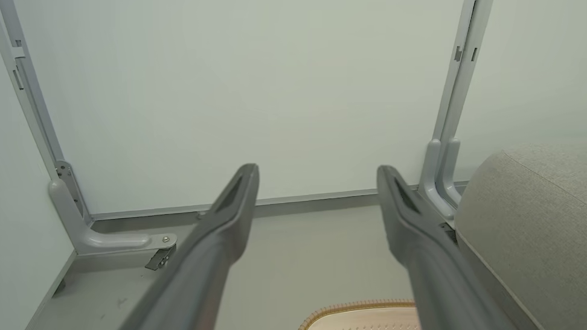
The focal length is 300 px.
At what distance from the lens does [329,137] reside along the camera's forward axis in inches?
30.71

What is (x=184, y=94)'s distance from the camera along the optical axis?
66.7 centimetres

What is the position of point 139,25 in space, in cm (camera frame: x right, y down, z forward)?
(-30.4, -27.8, 58.8)

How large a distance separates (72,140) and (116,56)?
22.4cm

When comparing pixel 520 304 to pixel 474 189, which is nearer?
pixel 520 304

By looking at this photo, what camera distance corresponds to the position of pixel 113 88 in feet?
2.09

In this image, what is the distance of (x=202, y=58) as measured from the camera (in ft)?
2.10

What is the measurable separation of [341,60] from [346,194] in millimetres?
387

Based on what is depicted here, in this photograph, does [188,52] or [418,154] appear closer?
[188,52]

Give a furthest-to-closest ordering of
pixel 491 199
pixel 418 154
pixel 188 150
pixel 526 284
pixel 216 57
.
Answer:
pixel 418 154, pixel 188 150, pixel 216 57, pixel 491 199, pixel 526 284

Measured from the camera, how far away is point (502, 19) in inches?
27.61

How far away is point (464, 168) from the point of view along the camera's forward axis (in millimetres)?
910

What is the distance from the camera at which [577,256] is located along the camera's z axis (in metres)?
0.40

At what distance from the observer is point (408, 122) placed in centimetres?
79.9

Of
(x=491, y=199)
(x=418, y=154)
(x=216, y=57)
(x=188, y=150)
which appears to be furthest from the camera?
(x=418, y=154)

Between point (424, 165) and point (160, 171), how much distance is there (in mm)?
733

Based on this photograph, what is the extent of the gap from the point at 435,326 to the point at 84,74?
750 mm

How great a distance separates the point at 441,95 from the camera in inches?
30.58

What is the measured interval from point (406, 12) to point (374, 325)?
2.154 feet

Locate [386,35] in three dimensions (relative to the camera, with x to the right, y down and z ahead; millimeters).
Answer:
(220, -305, 679)

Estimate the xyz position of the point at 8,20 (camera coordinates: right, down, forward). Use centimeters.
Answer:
(-52.3, -26.6, 53.4)

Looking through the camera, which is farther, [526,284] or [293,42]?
[293,42]

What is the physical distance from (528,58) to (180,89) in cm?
91.2
